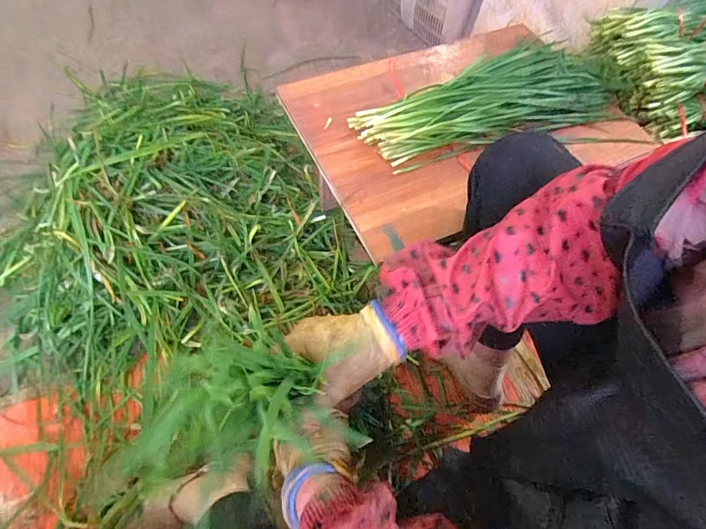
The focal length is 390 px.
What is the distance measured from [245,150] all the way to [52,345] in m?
0.501

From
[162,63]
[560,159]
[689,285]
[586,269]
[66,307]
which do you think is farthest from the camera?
[162,63]

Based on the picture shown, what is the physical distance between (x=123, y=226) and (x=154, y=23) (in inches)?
31.16

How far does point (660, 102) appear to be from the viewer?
630 mm

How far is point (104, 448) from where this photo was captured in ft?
2.025

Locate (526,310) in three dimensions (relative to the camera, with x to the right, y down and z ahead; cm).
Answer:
(14.1, 3.7, 31.5)

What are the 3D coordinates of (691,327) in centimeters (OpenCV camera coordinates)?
(19.4, 3.6, 22.2)

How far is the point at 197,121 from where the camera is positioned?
810 mm

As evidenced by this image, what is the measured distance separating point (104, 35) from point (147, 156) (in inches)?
23.59

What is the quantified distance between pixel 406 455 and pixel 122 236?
1.985 ft

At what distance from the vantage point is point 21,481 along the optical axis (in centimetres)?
59.1

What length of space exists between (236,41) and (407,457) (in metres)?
1.145

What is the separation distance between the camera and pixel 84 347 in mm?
677

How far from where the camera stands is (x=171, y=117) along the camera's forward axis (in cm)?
78.2

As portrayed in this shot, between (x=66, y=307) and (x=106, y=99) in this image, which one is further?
(x=106, y=99)

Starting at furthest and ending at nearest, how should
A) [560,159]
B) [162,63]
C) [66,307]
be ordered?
[162,63]
[66,307]
[560,159]

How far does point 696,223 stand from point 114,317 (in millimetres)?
787

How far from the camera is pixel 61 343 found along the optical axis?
67.4 centimetres

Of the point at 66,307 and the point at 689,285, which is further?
the point at 66,307

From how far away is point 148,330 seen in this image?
0.700 meters

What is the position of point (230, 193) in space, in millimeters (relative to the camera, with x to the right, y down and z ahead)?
(-241, -141, 765)

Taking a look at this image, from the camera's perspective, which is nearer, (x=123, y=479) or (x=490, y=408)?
(x=123, y=479)

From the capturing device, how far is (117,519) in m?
0.538
